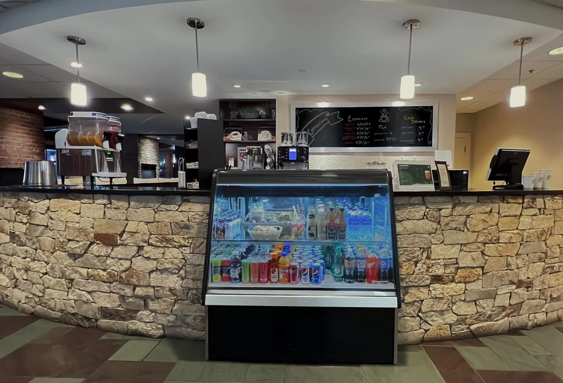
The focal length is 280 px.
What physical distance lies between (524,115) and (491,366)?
505 centimetres

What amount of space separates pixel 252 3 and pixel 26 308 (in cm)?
320

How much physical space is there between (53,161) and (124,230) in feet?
5.33

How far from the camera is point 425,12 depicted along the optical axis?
219 centimetres

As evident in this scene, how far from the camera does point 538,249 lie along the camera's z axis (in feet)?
7.42

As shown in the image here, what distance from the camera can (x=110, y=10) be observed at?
215 cm

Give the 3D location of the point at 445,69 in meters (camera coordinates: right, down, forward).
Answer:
(1.96, -1.45, 3.39)

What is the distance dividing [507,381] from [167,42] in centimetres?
364

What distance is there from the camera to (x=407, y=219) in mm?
2045

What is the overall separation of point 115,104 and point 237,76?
9.97 feet

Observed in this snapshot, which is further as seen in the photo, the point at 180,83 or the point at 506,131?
the point at 506,131

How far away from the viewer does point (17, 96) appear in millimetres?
4992

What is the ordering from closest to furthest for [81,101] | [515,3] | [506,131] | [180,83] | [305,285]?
[305,285] < [515,3] < [81,101] < [180,83] < [506,131]

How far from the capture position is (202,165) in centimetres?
219

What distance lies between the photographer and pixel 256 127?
5.03 m

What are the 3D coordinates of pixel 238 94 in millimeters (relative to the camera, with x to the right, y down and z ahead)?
(-672, -1519, 4477)

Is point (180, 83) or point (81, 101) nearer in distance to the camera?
point (81, 101)

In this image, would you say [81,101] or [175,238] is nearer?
[175,238]

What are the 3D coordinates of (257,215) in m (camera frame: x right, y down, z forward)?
(-0.18, 0.18, 2.11)

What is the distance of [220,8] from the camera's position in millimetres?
2156

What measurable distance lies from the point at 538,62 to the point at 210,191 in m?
4.32

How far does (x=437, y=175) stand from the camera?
2541 millimetres

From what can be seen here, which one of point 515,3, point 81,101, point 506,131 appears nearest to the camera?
point 515,3
